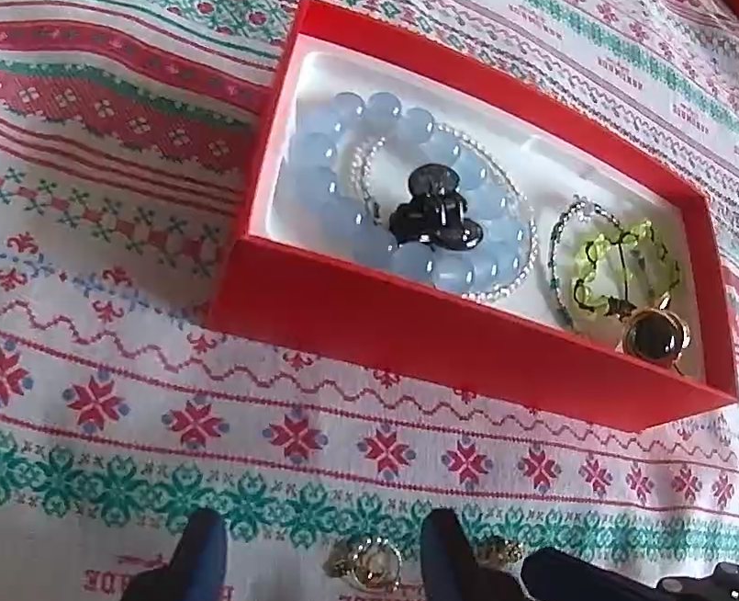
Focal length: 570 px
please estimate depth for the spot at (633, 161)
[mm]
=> 198
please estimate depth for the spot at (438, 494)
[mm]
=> 162
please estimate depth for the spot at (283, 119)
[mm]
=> 148
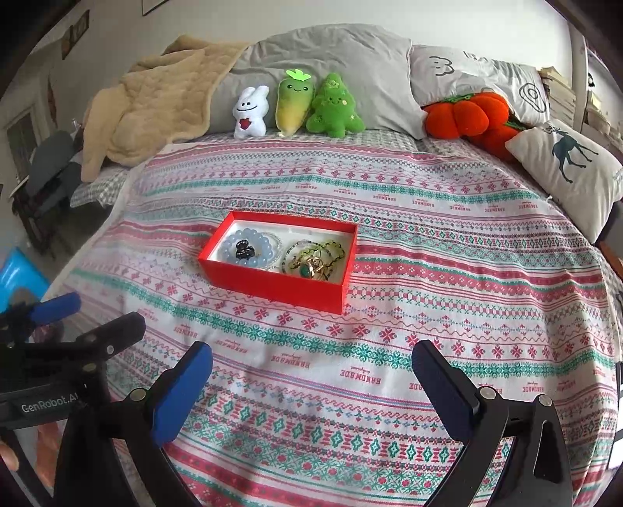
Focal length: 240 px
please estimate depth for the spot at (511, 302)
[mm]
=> 238
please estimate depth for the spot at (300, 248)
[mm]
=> 287
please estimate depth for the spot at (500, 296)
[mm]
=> 248
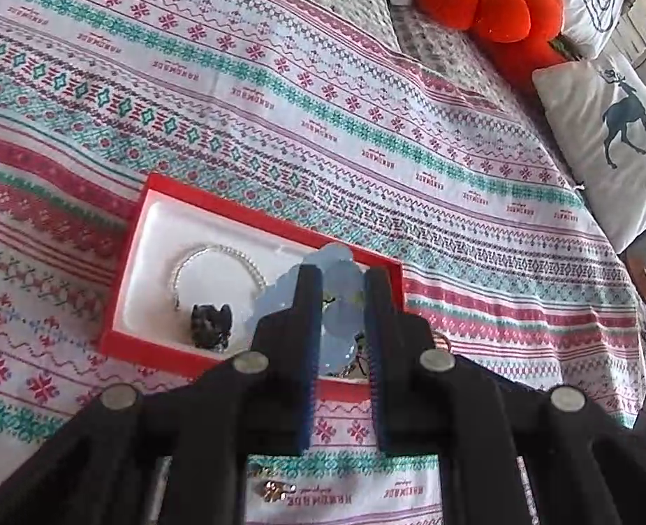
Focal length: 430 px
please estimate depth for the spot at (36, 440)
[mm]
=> 169
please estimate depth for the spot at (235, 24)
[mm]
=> 338
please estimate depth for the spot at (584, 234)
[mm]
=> 492
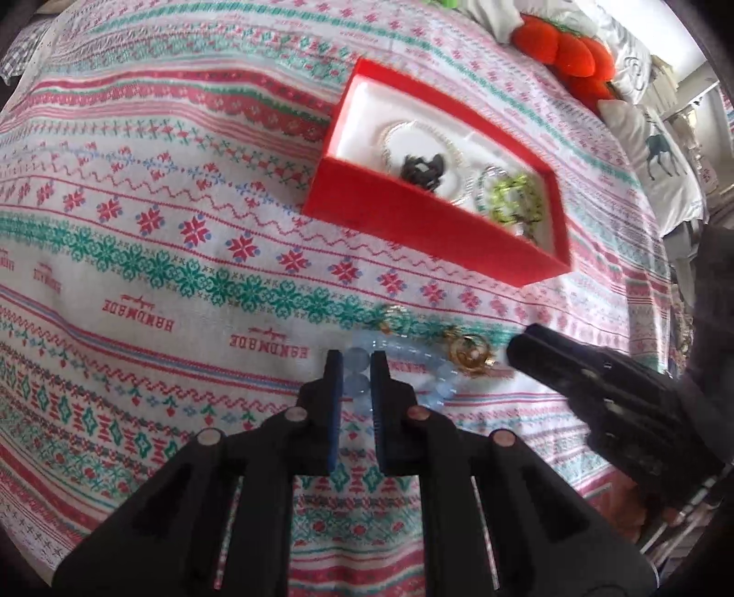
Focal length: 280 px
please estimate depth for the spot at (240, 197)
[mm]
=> 138
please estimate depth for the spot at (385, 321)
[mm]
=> 153
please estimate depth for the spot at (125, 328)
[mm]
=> 100
